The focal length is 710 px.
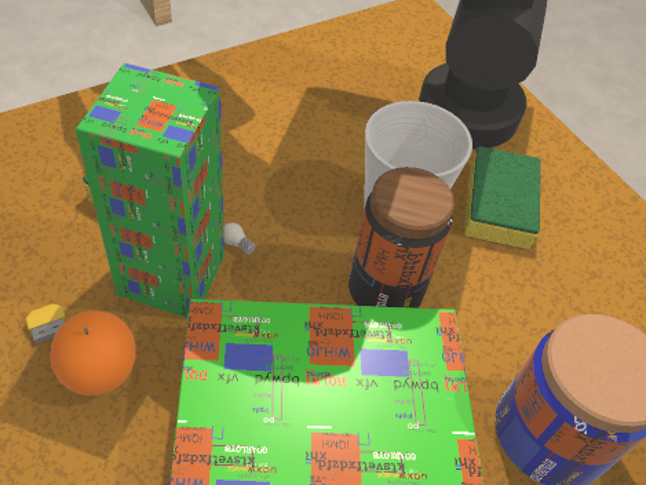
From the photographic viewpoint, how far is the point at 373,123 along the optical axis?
2.074ft

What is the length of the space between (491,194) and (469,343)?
149 mm

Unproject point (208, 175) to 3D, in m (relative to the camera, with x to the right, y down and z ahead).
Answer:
(-0.085, -0.050, 0.520)

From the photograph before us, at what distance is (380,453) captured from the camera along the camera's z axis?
19.72 inches

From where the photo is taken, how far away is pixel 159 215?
1.637 feet

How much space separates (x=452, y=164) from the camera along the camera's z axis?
25.63 inches

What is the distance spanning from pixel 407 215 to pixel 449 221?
4.2cm

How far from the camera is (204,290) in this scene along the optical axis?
0.61 meters

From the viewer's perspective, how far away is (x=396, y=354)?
1.797 feet

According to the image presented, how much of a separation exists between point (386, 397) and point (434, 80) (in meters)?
0.38

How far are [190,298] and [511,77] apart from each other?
367 millimetres

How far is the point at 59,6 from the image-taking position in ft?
6.08

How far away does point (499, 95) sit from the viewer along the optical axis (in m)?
0.73

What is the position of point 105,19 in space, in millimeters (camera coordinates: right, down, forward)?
(-582, -597, 1832)
